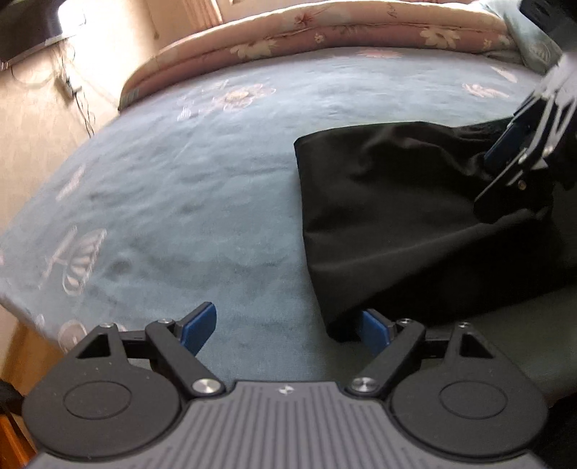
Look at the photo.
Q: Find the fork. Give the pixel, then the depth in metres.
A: No fork in view, so I can't say.
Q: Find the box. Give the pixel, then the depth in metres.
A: I can't see the box here.
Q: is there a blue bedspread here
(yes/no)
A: yes
